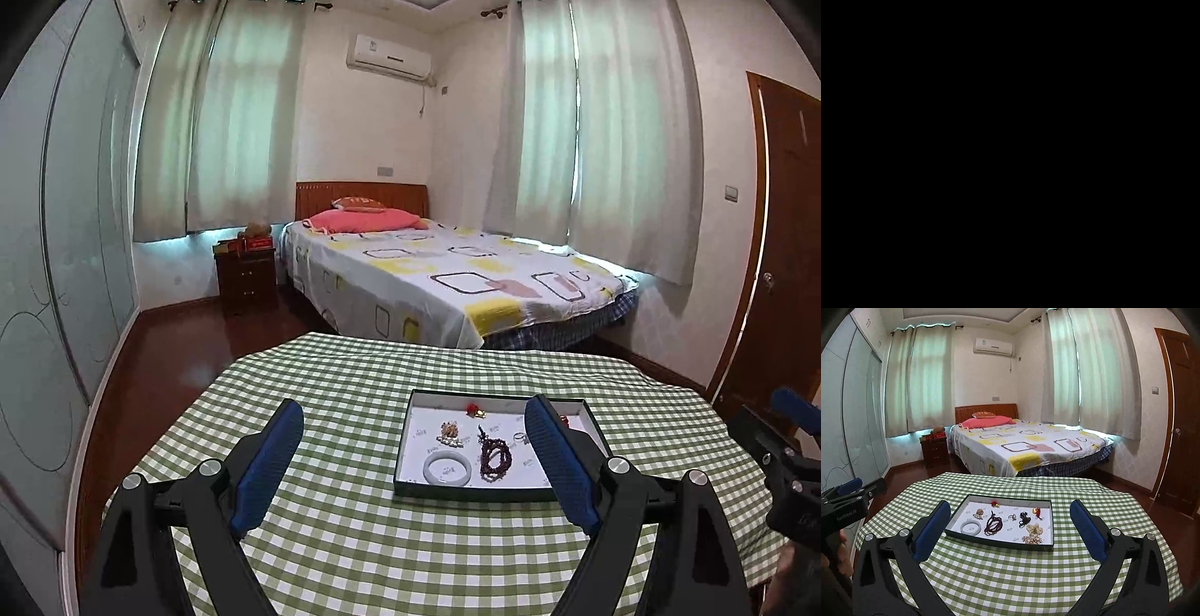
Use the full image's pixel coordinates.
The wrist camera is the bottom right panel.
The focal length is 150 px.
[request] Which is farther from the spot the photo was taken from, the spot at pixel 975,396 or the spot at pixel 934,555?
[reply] The spot at pixel 975,396
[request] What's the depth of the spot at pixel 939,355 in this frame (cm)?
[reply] Roughly 194.9 centimeters
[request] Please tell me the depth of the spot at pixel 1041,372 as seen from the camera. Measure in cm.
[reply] Roughly 229.3 centimeters
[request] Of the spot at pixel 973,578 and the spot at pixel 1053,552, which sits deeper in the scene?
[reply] The spot at pixel 1053,552
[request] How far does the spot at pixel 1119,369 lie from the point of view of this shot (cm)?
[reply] Roughly 108.1 centimeters
